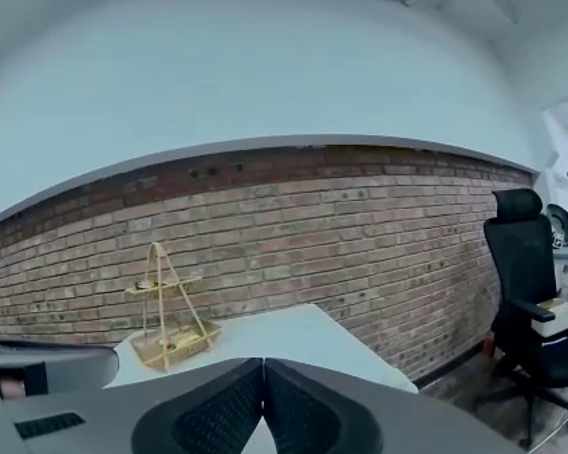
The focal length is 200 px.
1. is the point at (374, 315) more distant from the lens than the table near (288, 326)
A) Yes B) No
A)
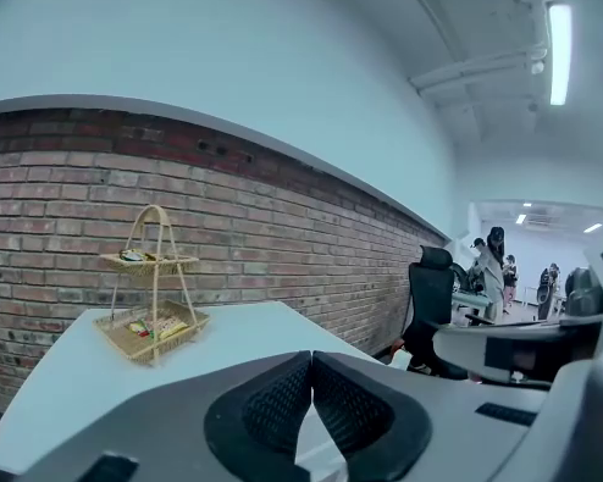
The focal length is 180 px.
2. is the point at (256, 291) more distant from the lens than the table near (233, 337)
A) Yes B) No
A)
